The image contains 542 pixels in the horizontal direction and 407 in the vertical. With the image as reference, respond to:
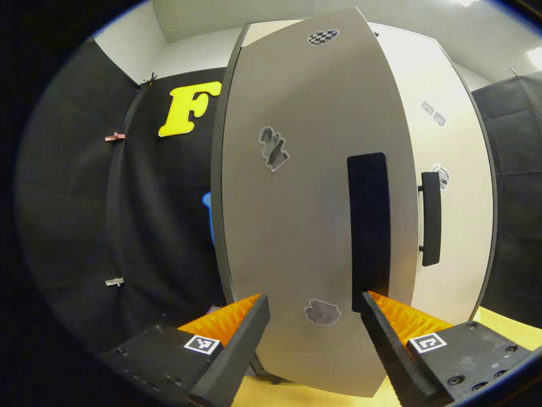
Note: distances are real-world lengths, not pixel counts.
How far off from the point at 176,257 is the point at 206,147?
51.8 cm

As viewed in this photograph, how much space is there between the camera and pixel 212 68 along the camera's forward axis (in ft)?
2.663

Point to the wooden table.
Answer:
(289, 404)

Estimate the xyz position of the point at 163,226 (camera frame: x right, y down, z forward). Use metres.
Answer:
(-0.448, 0.104, 0.747)

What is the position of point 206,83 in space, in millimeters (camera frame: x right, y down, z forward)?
(-356, -652, 802)

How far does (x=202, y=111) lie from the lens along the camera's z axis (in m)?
0.790

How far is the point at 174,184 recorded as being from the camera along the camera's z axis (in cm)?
76.1

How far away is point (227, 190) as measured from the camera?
28.2 centimetres

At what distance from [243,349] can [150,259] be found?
33.08 inches

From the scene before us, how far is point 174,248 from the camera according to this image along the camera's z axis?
747mm

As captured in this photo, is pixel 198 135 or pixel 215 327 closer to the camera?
pixel 215 327

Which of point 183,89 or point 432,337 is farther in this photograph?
point 183,89

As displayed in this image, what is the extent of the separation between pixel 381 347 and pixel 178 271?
2.764 feet

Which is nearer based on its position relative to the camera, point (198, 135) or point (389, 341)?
point (389, 341)

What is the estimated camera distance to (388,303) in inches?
4.25

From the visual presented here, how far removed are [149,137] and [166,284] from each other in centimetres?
72.2

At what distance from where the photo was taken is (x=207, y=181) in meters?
0.770

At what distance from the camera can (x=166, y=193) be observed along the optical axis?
75.5cm
